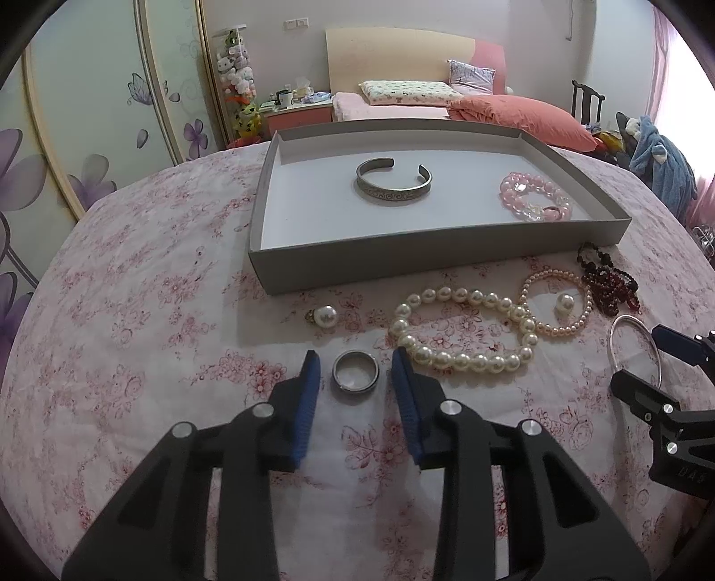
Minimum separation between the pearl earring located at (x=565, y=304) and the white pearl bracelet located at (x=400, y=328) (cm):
2.7 cm
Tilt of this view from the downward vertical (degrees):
38°
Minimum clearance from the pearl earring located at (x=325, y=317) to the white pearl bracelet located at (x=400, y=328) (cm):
2.7 cm
